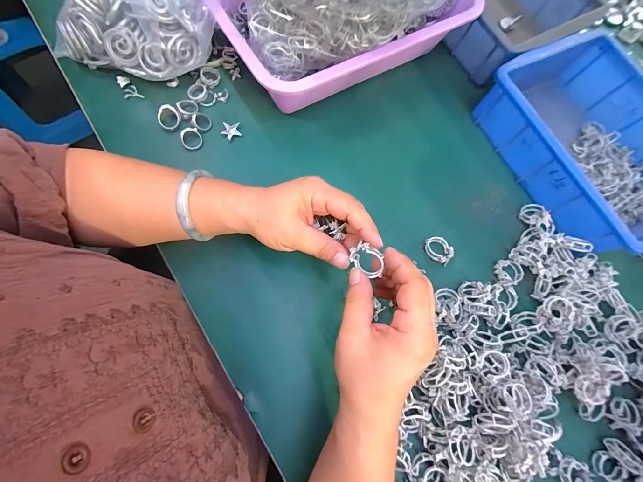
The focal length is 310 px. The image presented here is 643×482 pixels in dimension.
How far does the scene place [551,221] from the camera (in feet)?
1.227

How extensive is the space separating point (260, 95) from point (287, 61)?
6.6 cm

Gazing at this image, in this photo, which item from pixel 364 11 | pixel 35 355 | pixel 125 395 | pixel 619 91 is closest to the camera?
pixel 35 355

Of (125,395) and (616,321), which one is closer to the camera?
(125,395)

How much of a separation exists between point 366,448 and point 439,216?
0.261 metres

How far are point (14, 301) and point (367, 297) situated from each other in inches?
8.59

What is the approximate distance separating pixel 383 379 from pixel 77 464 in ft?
0.576

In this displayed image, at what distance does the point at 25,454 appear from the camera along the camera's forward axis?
5.62 inches

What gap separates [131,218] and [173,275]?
0.229 feet

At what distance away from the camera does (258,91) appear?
382 millimetres

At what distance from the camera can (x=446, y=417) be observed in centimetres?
28.9

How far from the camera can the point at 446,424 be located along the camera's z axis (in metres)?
0.288

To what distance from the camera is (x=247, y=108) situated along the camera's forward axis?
1.238 ft

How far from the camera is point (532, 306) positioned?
355 mm

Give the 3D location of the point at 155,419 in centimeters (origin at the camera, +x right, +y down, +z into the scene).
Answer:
(-10.5, 11.3, 19.4)

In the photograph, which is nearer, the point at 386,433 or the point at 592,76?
the point at 386,433

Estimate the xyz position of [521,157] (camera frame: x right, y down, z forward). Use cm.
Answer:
(24.0, -10.2, 38.2)

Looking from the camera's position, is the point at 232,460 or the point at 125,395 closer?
the point at 125,395

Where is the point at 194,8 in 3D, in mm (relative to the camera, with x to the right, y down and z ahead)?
(-136, -248, 314)

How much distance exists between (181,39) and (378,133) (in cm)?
25.6

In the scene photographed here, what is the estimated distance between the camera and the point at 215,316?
0.310m

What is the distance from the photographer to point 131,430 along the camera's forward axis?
18.2 cm

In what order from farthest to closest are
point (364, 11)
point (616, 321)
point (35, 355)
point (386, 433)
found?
point (616, 321) > point (364, 11) > point (386, 433) > point (35, 355)
